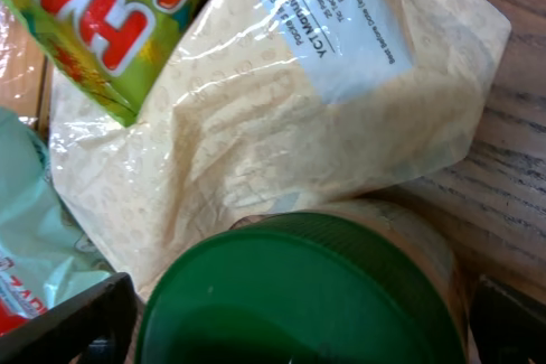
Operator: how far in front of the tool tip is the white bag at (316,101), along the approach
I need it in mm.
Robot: 37 mm
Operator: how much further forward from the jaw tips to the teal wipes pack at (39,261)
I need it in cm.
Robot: 5.0 cm
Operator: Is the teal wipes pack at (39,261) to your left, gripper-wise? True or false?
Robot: True
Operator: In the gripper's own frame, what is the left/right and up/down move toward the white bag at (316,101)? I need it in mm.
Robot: 4 mm right / 41 mm up
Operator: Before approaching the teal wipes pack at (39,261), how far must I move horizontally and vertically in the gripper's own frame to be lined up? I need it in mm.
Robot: 112 mm left / 32 mm down
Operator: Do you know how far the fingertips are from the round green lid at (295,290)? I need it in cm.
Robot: 3.5 cm
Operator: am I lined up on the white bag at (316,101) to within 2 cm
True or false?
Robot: False
